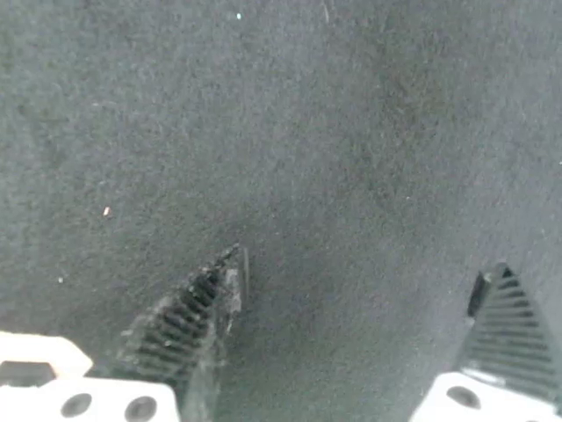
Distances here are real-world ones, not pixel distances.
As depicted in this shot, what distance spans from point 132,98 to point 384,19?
0.082m

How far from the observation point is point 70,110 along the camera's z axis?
10.6 centimetres

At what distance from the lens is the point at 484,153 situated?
15.6cm

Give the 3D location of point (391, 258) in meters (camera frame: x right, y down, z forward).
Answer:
(0.045, 0.021, 0.157)

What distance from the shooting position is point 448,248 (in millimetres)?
165

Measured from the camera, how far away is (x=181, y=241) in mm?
127

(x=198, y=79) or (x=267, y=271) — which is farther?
(x=267, y=271)

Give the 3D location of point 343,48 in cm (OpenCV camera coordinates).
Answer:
(2.1, -4.9, 12.6)

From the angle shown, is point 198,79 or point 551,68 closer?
point 198,79

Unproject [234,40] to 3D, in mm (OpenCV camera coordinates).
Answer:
(-12, -47, 114)

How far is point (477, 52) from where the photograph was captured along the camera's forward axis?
0.467ft

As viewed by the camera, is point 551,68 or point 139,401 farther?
point 551,68

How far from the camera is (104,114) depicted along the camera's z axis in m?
0.109

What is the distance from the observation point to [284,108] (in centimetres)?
12.5

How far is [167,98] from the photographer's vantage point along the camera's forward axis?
0.371 ft

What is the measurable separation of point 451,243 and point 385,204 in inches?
1.54

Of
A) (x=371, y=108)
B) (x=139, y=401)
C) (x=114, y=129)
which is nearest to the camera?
(x=139, y=401)

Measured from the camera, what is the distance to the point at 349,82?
0.130 m

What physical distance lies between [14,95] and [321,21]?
0.286ft

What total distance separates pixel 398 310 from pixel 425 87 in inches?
3.51

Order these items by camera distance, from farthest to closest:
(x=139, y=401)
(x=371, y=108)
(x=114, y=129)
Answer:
(x=371, y=108), (x=114, y=129), (x=139, y=401)

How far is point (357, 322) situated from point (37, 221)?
0.119m

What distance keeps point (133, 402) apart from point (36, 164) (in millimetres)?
71
